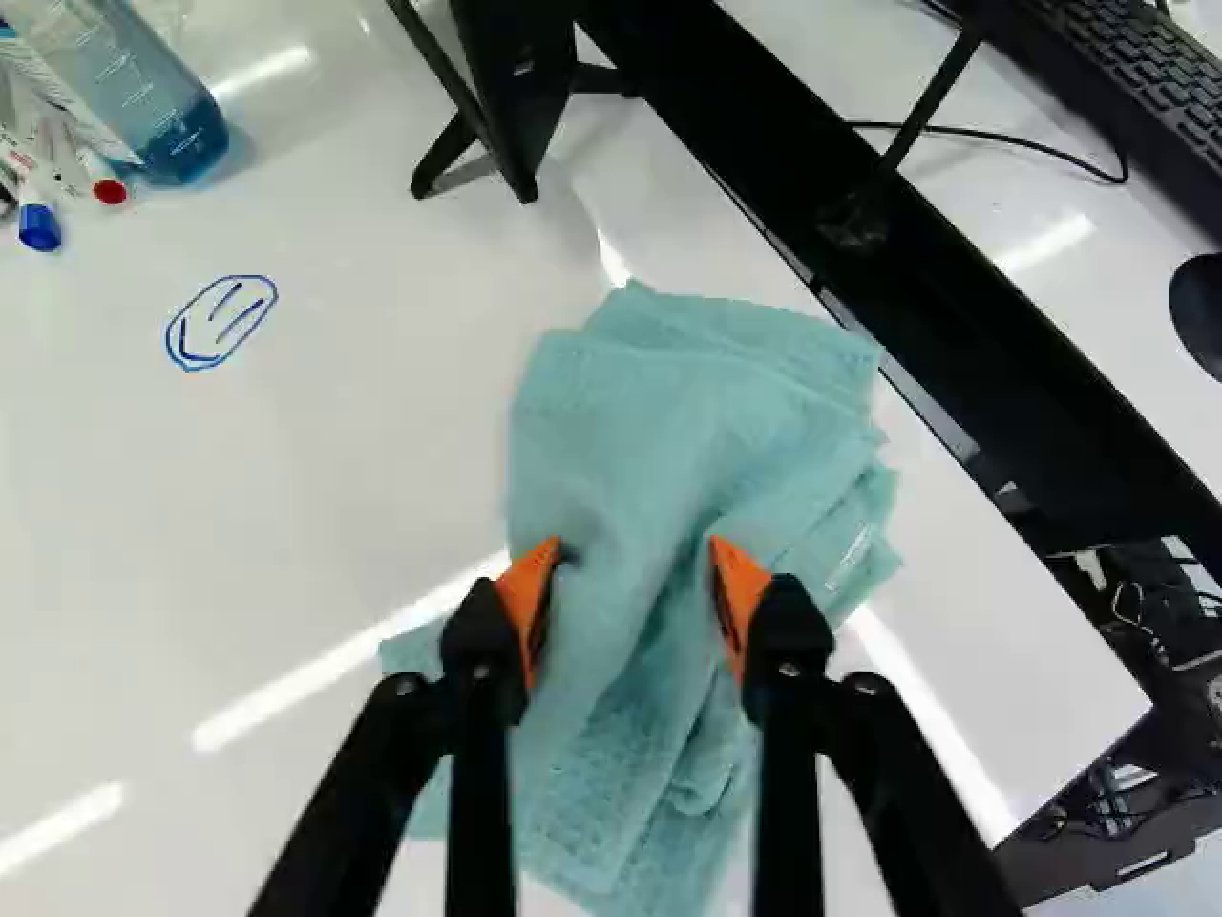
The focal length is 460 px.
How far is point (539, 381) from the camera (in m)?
0.223
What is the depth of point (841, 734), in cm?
11.3
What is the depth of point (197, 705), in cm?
20.0
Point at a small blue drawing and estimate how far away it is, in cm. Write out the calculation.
Location: (231, 306)
Opposite edges: (175, 362), (260, 277)
Apparent size = sqrt((260 - 175)^2 + (362 - 277)^2) = 120 px
Real size: about 6.6 cm
Distance from the camera = focal length * real size / apparent size = 460 * 6.6 / 120 = 25.3 cm
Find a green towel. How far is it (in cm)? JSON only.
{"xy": [680, 421], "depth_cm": 19.1}
